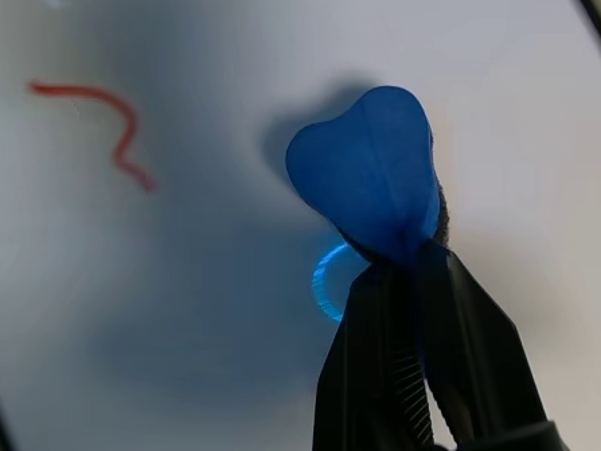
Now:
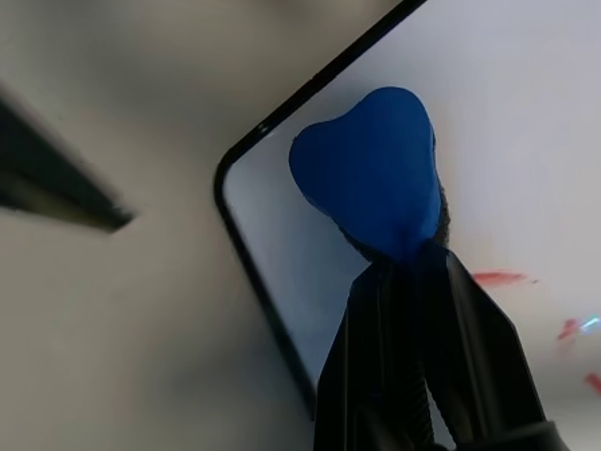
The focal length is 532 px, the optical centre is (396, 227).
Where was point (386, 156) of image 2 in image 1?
moved
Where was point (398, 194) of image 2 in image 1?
moved
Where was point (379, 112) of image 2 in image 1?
moved
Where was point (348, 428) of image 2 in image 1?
on the gripper
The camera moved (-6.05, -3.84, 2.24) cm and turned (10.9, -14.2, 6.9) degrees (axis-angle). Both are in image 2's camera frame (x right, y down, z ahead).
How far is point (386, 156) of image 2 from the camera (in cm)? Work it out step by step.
In image 1: it moved, so can't triangulate
Depth by eye ≈ 12.7 cm
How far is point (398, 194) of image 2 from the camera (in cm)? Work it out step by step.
In image 1: it moved, so can't triangulate
Depth by eye ≈ 12.5 cm
